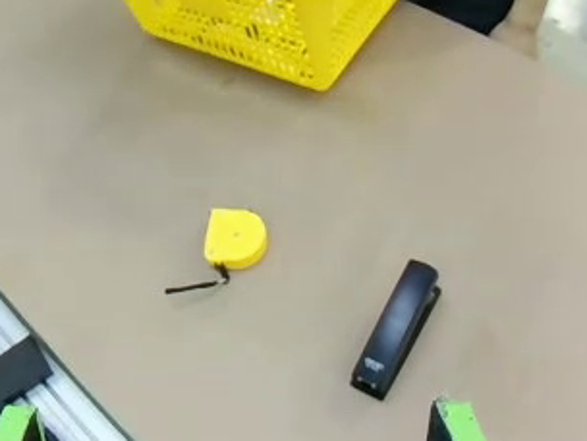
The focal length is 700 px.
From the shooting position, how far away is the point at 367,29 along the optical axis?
77.2 centimetres

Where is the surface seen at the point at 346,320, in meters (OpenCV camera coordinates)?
(0.049, 0.090, 0.633)

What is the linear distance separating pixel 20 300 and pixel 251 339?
0.25 metres

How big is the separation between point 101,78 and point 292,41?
27.9cm

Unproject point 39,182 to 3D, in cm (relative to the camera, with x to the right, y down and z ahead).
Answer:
(-29.2, -4.3, 77.0)

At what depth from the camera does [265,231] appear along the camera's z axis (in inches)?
26.45

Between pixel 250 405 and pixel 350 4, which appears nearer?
pixel 250 405

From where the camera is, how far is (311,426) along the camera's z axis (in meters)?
0.58

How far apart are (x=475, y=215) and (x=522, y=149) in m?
0.10

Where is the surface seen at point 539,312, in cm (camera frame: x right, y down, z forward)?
(22.6, 8.4, 61.3)

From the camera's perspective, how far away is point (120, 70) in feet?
2.81

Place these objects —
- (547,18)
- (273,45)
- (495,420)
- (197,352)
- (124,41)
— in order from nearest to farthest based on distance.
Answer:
(495,420) → (197,352) → (273,45) → (124,41) → (547,18)

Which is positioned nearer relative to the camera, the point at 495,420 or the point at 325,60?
the point at 495,420

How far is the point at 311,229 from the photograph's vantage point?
690 millimetres

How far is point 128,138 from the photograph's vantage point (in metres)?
0.79

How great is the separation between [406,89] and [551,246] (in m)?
0.25

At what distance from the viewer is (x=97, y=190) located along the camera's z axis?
0.75m

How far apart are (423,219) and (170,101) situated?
33.6cm

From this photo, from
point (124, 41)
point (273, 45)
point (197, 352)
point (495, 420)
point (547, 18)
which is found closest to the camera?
point (495, 420)

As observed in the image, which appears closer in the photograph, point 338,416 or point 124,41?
point 338,416

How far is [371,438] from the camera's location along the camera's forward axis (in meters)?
0.57

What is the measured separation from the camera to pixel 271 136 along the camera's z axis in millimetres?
765

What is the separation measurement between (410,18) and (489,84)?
0.475ft
